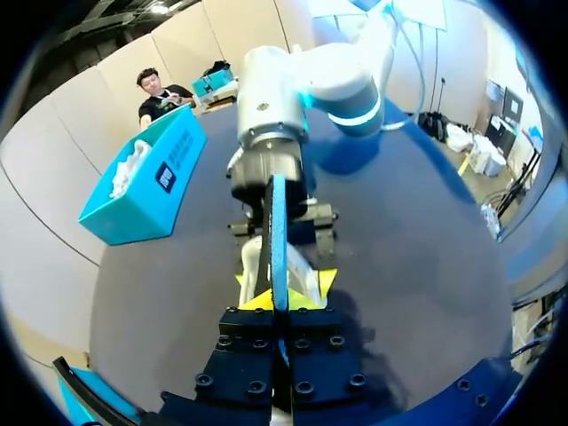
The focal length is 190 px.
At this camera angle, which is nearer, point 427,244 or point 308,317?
point 308,317

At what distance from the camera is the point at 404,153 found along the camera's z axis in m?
0.33

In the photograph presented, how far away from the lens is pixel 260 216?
21.9 centimetres

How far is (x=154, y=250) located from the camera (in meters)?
0.33

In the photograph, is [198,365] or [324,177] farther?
[324,177]

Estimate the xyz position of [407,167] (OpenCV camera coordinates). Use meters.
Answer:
(0.254, -0.101, 0.309)

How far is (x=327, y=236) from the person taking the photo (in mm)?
204

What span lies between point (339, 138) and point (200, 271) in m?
0.40

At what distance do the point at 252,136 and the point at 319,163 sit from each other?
7.51 inches

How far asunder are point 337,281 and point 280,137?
0.642ft

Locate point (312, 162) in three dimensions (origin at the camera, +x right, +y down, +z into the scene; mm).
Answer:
(62, -111, 368)

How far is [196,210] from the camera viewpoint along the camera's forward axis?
36.6 centimetres

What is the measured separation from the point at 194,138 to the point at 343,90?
445 mm

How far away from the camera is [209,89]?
50.26 inches

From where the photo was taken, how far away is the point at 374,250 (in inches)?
9.52

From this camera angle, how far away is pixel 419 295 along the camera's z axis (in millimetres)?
189

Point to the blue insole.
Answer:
(278, 240)
